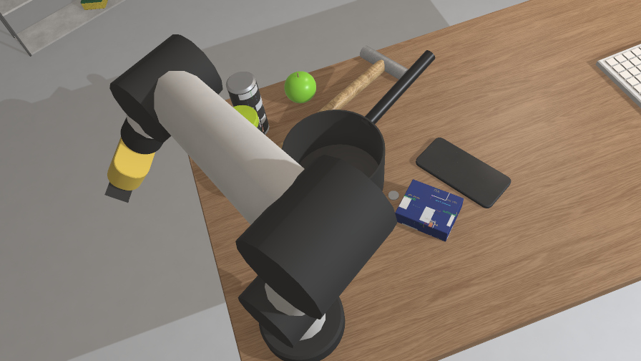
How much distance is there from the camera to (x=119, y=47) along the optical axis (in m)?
2.140

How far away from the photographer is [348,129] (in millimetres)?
949

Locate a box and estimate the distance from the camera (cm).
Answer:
[428, 210], 86.5 cm

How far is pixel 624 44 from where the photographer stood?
1.057 m

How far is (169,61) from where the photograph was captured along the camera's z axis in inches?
25.93

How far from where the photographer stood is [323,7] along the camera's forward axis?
2144 mm

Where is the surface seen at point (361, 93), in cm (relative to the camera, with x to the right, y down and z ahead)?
(8.2, -17.2, 105.9)

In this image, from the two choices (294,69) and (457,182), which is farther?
(294,69)

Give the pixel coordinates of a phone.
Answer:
(463,172)

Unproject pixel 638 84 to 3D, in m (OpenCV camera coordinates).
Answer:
(0.584, -0.177, 0.982)

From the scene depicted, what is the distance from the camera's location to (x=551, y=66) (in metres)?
1.046

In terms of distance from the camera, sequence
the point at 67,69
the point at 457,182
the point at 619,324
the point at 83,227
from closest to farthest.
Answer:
the point at 457,182, the point at 619,324, the point at 83,227, the point at 67,69

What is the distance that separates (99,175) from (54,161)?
194 millimetres

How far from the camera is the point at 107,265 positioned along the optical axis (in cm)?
159.5

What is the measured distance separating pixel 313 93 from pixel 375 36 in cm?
107.4

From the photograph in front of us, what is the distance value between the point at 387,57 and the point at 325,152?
24.8 centimetres

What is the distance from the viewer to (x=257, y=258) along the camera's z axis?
0.442 m

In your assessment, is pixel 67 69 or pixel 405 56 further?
pixel 67 69

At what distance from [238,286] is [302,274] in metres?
0.476
